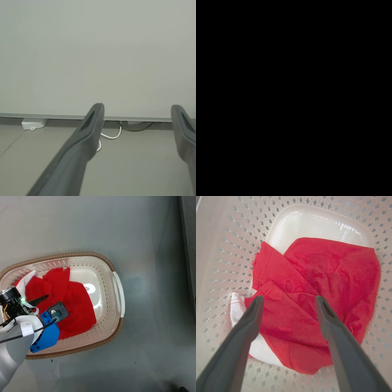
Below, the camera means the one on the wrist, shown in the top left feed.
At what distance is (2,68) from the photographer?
702mm

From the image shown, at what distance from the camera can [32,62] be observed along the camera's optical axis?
653mm

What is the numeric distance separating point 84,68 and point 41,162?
363 mm

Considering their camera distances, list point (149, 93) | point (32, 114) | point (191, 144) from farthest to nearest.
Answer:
point (32, 114), point (149, 93), point (191, 144)

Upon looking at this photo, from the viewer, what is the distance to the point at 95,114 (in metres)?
0.10

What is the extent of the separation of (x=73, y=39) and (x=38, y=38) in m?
0.12

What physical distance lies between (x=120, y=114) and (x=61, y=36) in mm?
341

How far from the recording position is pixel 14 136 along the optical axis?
798mm

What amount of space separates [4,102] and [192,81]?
740mm

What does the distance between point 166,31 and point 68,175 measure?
1.677 ft

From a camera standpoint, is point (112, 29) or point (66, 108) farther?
point (66, 108)

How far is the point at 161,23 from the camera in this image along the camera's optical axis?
1.538 ft

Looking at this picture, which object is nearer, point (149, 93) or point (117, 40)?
point (117, 40)

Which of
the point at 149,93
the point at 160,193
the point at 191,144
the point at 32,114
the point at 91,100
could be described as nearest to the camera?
the point at 191,144

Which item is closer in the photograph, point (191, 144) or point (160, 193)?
point (191, 144)

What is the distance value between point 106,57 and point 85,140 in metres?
0.51

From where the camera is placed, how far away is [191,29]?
0.45 m

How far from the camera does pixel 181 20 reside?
0.45m

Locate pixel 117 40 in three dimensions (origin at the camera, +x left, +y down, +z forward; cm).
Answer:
(-5.8, -17.9, 53.1)

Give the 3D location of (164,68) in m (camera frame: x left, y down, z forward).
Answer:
(-0.215, -0.098, 0.531)

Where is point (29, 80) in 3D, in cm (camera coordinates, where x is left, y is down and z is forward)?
(24.5, -6.2, 69.9)

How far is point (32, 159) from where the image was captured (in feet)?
2.19

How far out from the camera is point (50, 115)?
2.508 feet
